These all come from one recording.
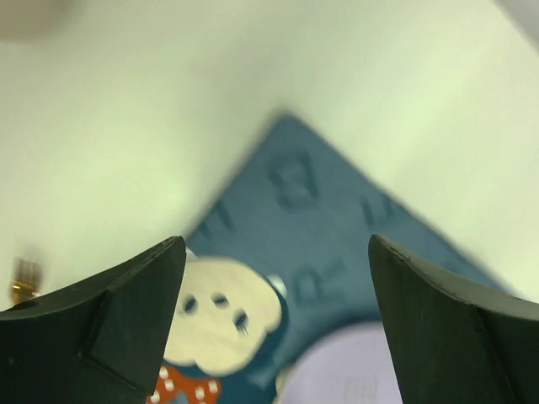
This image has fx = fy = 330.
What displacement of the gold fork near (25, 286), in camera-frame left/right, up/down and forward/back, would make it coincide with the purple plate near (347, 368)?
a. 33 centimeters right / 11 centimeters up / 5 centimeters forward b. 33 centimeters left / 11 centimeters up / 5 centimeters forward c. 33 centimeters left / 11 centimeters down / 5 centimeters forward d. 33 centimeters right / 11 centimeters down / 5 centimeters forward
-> d
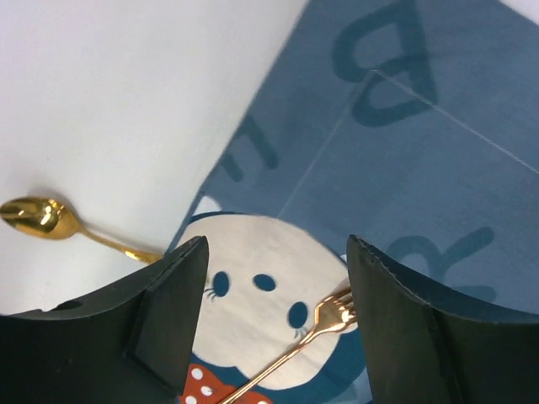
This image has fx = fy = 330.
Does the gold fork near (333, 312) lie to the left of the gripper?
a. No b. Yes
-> a
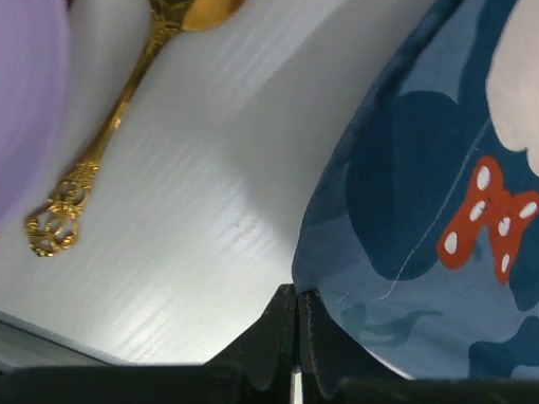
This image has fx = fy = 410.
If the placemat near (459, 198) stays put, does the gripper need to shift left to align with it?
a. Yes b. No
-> b
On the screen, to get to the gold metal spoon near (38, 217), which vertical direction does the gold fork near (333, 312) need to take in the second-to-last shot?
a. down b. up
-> b
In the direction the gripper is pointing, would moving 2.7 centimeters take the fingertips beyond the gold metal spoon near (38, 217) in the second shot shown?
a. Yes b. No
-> b
